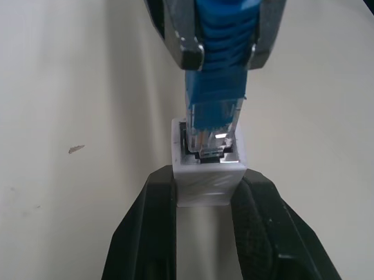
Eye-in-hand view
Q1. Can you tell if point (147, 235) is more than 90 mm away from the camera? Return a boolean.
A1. False

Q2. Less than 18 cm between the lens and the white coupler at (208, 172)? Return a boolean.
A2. True

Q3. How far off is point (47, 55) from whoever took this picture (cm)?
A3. About 14.9 cm

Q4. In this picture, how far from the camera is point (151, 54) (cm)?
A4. About 14.9 cm

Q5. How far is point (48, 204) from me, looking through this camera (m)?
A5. About 0.102 m

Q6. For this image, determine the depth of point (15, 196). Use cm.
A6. About 10.4 cm

